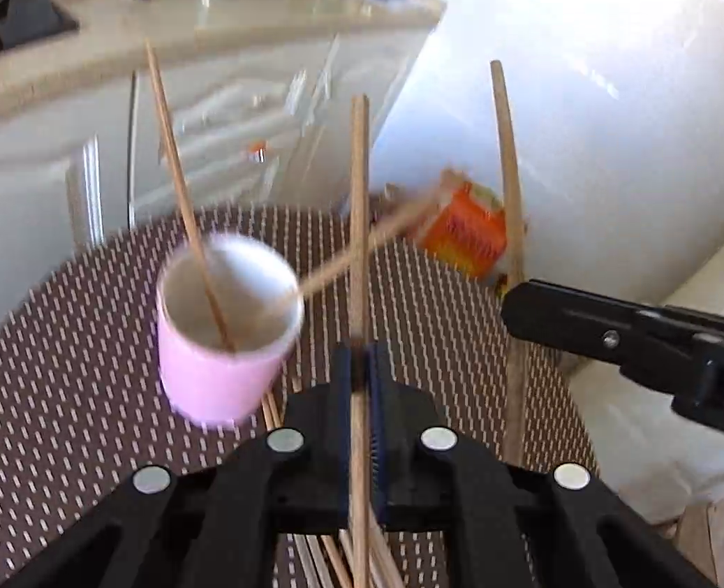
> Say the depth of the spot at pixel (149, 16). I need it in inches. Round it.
Looks like 16 in.
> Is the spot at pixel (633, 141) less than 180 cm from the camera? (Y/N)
Y.
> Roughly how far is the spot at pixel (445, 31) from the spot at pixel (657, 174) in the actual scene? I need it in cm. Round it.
Looks like 65 cm.
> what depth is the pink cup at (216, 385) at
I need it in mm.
Somewhere near 230 mm.
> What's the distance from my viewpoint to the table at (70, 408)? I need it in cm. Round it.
Around 24 cm.
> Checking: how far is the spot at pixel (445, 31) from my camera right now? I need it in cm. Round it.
The spot at pixel (445, 31) sits about 93 cm away.
